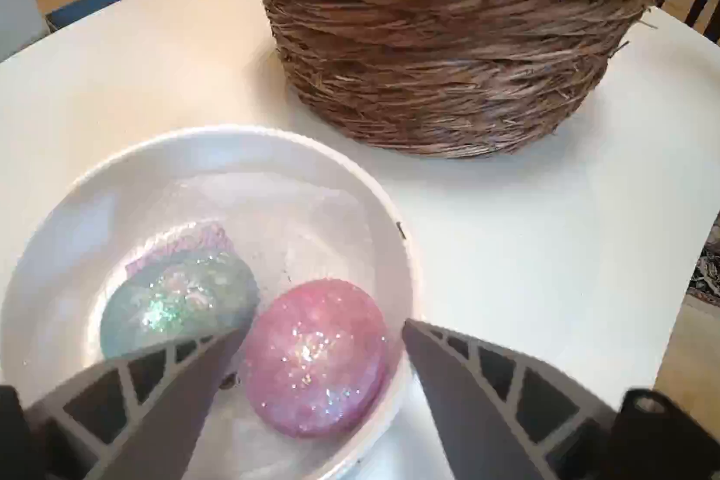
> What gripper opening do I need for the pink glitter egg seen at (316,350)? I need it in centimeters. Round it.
about 4 centimeters
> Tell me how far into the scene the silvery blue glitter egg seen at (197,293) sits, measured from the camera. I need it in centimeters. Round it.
about 12 centimeters
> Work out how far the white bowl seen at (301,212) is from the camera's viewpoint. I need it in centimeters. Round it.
about 18 centimeters
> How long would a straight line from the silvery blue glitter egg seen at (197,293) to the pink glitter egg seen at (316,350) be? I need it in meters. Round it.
about 0.04 meters
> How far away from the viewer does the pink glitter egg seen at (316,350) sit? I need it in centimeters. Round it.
about 11 centimeters
